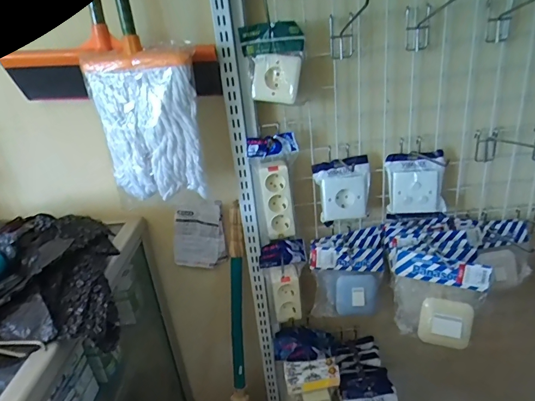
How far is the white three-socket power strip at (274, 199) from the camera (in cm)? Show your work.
Endpoints: (271, 161), (283, 237)
Real size ~ 15.6 cm
Size in the image = sqrt((283 - 271)**2 + (237 - 161)**2) = 77 px
Focal length ~ 390 px
Depth = focal length * real size / size in the image = 390 * 15.6 / 77 = 79.0 cm
